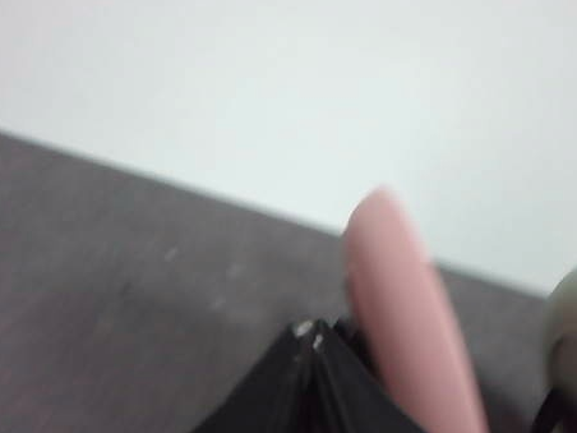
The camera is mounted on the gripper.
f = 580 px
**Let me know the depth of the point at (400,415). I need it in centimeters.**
roughly 8 centimetres

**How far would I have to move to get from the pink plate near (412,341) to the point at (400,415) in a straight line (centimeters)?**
roughly 13 centimetres

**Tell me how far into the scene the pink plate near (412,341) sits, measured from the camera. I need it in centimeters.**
roughly 21 centimetres

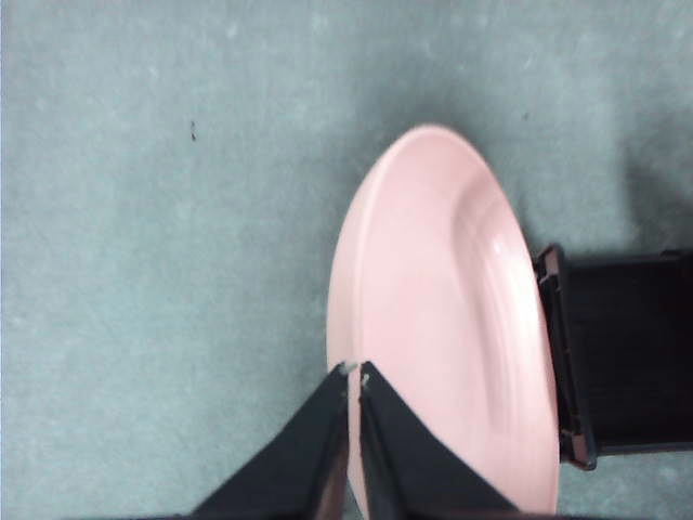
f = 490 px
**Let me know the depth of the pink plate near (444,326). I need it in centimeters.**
roughly 24 centimetres

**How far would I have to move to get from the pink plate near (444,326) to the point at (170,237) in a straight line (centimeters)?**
roughly 20 centimetres

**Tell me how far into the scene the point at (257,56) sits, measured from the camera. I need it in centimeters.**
roughly 37 centimetres

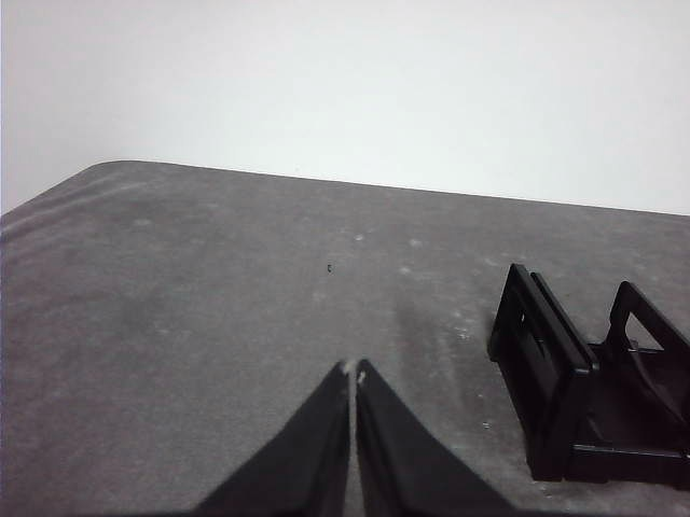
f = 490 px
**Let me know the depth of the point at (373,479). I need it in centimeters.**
roughly 9 centimetres

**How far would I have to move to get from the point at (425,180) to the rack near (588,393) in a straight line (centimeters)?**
roughly 50 centimetres

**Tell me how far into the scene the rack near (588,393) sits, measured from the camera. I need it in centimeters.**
roughly 25 centimetres

